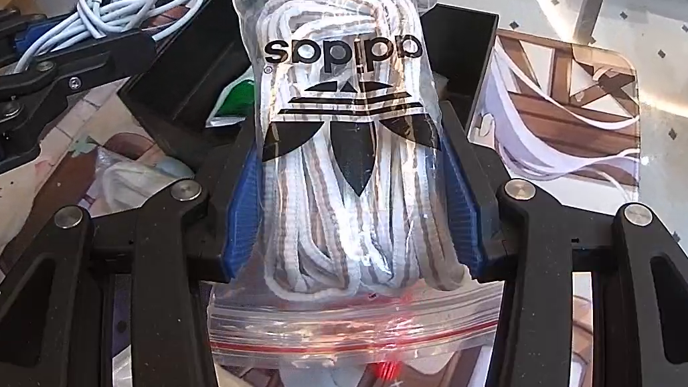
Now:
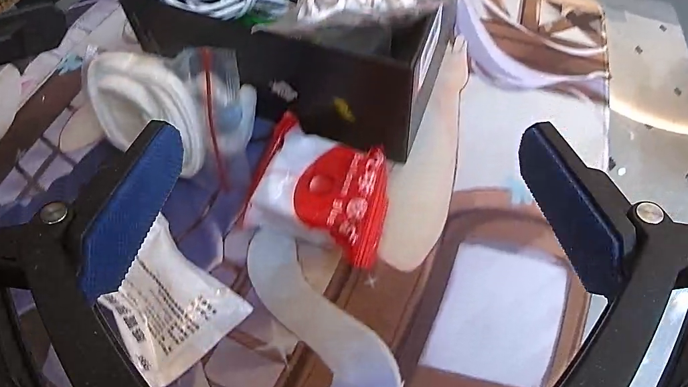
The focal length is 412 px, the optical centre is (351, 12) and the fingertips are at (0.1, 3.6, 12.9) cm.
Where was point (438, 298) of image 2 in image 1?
out of view
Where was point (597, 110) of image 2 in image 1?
[627, 192]
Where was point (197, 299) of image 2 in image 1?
out of view
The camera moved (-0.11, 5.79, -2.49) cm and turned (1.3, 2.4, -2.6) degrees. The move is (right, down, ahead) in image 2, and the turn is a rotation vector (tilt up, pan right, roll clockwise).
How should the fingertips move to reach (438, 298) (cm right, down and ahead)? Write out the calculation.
Same point in image 1: out of view, so can't triangulate
Estimated depth ≈ 14.3 cm
Right of the camera ≈ 3.7 cm
Down from the camera ≈ 12.3 cm
Offset = (right, down, depth) - fingertips = (3.7, 12.3, 14.3) - (0.1, 3.6, 12.9) = (3.6, 8.7, 1.4) cm
Between the fingers? no
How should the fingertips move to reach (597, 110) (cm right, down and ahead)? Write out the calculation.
Same point in image 1: (627, 192)
Lens distortion: too large to triangulate
Estimated depth ≈ 21.0 cm
Right of the camera ≈ 14.8 cm
Down from the camera ≈ 5.9 cm
Offset = (right, down, depth) - fingertips = (14.8, 5.9, 21.0) - (0.1, 3.6, 12.9) = (14.7, 2.3, 8.1) cm
Between the fingers? no
